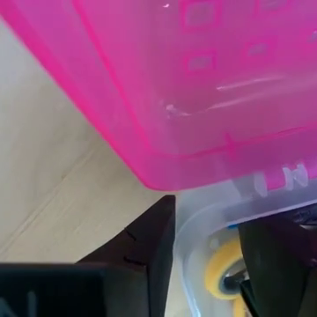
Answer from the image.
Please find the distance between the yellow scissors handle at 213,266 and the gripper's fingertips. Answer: Approximately 2.3 cm.
